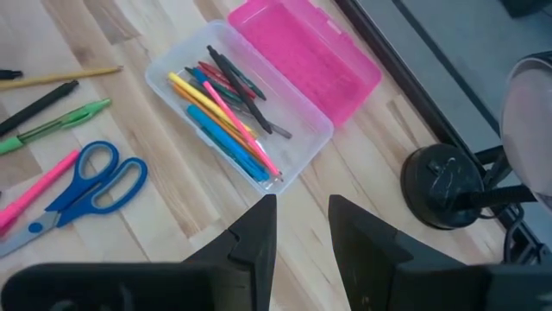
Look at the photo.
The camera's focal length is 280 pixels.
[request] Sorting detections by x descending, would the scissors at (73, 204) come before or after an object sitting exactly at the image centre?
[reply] After
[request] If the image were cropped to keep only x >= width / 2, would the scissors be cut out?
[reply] Yes
